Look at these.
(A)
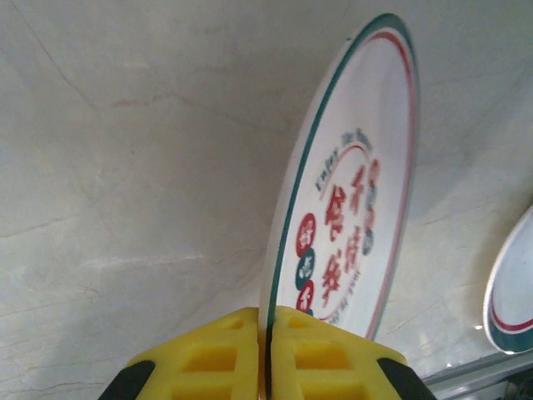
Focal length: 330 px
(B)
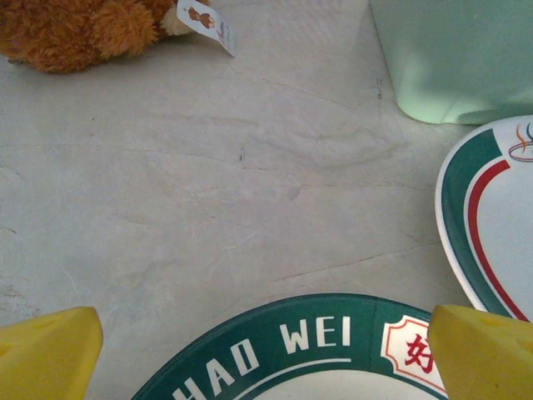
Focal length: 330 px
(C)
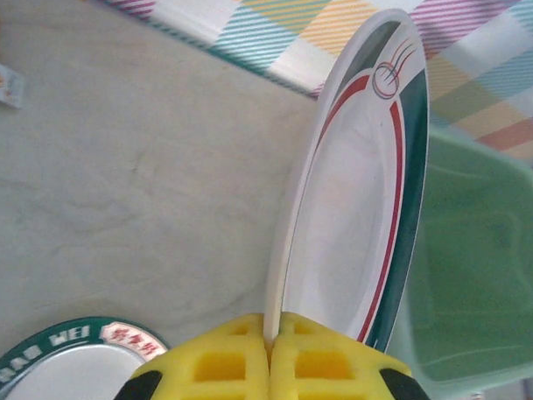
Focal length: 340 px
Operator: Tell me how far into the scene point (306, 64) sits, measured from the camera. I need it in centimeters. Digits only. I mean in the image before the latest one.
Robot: 25.9
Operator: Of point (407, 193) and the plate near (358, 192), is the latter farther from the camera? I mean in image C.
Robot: no
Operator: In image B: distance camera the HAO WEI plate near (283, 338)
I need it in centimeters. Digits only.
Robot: 12.1
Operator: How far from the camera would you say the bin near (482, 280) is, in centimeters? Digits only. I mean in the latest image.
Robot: 53.8
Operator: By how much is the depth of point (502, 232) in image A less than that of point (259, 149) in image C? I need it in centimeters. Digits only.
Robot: 19.8
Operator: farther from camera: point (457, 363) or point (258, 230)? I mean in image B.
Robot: point (258, 230)
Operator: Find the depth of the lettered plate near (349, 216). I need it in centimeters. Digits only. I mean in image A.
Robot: 15.9
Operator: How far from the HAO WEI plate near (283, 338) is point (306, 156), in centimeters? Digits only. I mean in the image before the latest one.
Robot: 11.2
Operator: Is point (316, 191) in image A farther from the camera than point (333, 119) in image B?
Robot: no
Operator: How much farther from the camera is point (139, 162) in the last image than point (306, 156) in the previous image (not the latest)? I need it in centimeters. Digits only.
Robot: 18.1
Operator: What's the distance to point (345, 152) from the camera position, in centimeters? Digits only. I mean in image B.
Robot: 20.1
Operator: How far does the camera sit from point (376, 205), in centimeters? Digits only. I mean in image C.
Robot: 19.0
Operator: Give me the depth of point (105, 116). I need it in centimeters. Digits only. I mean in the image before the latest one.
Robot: 21.9
